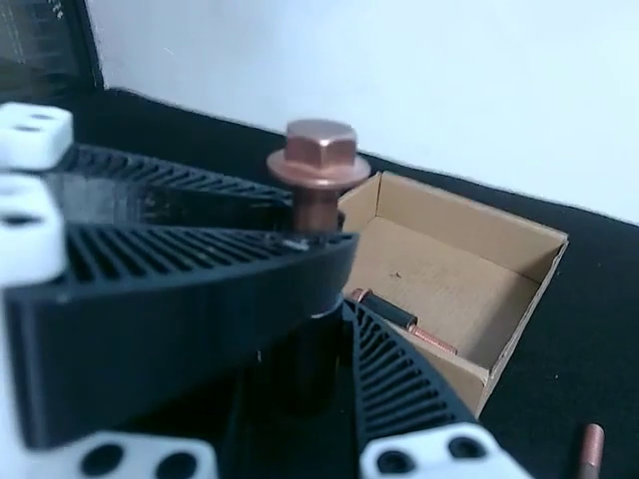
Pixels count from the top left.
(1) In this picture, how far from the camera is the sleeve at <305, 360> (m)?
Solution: around 0.118m
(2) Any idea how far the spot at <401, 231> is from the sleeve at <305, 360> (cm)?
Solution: around 28.7cm
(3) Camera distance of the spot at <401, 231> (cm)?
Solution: around 39.2cm
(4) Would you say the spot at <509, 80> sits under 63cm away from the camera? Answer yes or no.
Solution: yes
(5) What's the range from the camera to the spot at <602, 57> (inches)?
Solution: around 14.3in
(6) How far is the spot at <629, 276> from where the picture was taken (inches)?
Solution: around 13.9in
